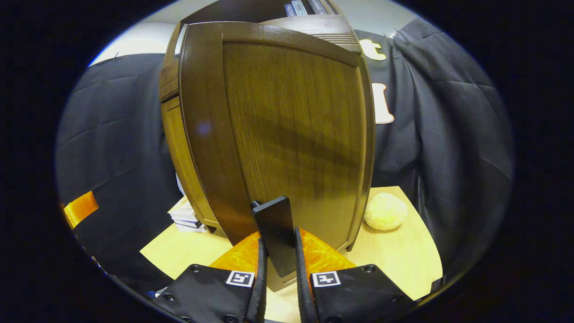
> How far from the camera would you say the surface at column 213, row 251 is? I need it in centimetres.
Somewhere near 43.6 centimetres.
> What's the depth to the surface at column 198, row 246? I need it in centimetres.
Estimated at 45.4 centimetres.
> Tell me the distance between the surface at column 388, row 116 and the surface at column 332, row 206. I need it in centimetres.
~93.0 centimetres
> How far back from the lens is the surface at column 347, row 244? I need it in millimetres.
The depth is 361 millimetres.
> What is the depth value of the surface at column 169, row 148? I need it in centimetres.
40.6 centimetres or so.
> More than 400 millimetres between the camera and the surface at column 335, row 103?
No
